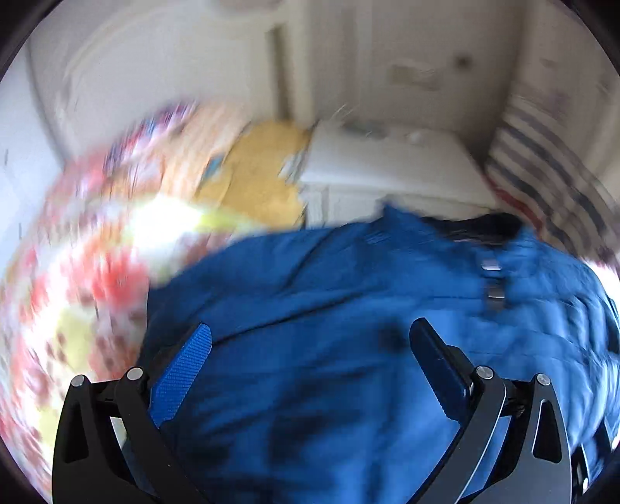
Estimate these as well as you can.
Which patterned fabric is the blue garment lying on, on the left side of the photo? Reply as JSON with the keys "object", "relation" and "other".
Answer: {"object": "blue garment", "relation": "on", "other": "floral fabric"}
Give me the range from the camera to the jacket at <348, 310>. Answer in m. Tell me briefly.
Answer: 0.146 m from the camera.
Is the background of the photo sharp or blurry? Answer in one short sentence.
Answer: The background is blurry.
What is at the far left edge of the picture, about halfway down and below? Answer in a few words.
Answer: Fabric with a floral print
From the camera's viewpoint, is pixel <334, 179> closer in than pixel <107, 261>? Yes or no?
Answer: no
